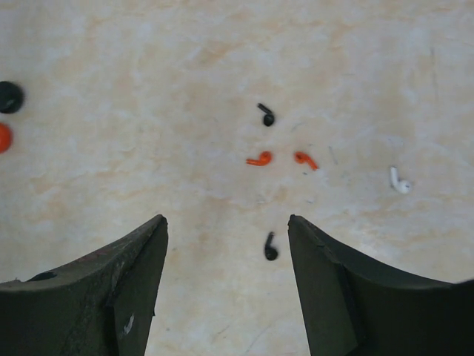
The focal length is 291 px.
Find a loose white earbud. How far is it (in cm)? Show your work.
Location: (402, 187)
Endpoints: (390, 173), (408, 192)
Size in pixels = √((408 − 390)² + (192 − 173)²) = 26 px
Actual size ≈ 2.8 cm
Depth = focal length × actual size ÷ size in pixels = 291 × 2.8 ÷ 26 = 31.3 cm
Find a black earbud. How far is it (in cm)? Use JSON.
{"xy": [270, 247], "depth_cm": 34.8}
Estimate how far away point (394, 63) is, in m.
0.339
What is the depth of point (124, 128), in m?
0.402
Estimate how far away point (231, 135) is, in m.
0.371
